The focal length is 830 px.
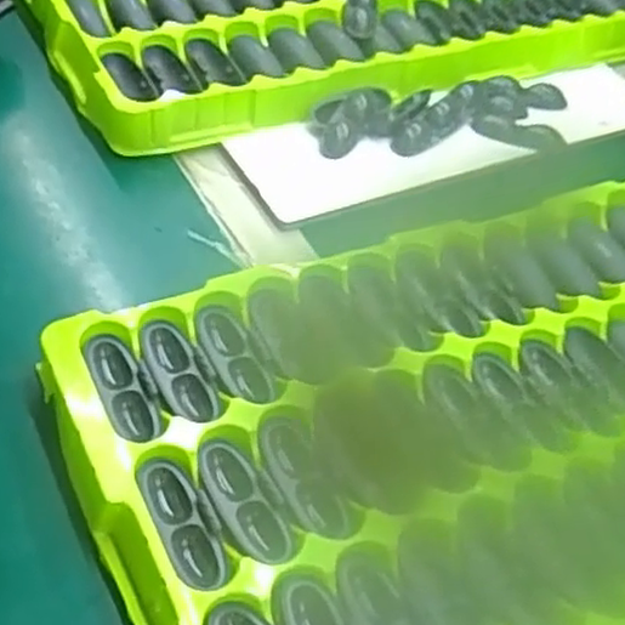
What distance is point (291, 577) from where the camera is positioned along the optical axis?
343 mm

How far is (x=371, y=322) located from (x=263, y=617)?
0.579 ft

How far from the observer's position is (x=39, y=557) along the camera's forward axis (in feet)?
1.14

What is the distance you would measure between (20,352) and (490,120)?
1.188ft

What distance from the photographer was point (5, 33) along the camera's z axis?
0.55 meters

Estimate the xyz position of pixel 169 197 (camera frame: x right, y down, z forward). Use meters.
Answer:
(-0.091, -0.071, 0.519)

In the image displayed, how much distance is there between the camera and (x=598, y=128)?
0.64 m

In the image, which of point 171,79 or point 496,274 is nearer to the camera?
point 496,274

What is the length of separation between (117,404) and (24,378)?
6.2cm

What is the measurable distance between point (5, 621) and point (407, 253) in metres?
0.29

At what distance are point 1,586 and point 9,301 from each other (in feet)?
0.56

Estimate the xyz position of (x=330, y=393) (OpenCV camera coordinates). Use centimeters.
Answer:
(0.8, 4.1, 40.7)

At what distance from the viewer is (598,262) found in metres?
0.52

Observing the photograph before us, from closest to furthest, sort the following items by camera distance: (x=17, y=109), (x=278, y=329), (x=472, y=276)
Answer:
(x=278, y=329) < (x=472, y=276) < (x=17, y=109)

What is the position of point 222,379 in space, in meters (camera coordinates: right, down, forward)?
(-0.045, 0.034, 0.408)

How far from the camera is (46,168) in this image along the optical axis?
1.701ft

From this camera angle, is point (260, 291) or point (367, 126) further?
point (367, 126)

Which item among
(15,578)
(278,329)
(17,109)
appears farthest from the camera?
(17,109)

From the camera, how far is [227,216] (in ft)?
1.67

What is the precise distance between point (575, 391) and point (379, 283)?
4.60 inches

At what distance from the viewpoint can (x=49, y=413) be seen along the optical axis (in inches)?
15.65

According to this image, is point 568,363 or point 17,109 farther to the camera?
point 17,109

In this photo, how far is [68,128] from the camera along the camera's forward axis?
21.20 inches
